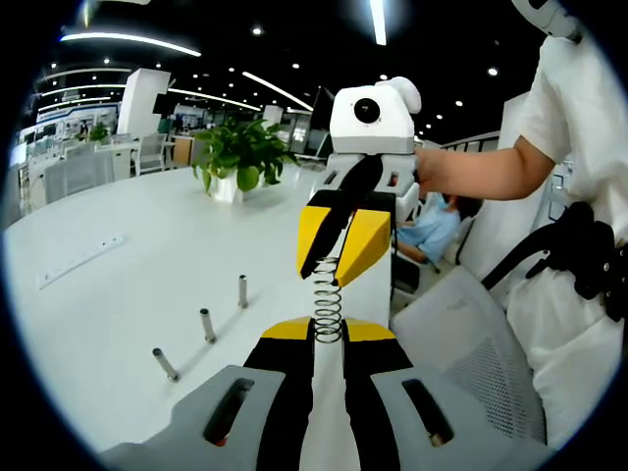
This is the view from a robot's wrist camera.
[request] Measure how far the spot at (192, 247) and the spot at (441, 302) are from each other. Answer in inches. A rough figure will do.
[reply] Around 19 in.
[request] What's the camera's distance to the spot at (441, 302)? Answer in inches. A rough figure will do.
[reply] The camera is 10 in from the spot at (441, 302).
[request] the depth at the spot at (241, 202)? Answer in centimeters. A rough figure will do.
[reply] Roughly 70 cm from the viewpoint.
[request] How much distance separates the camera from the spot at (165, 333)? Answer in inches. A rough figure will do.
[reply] The spot at (165, 333) sits about 8 in away.
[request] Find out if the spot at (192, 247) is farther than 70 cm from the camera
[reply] no
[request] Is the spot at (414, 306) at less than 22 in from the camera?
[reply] yes
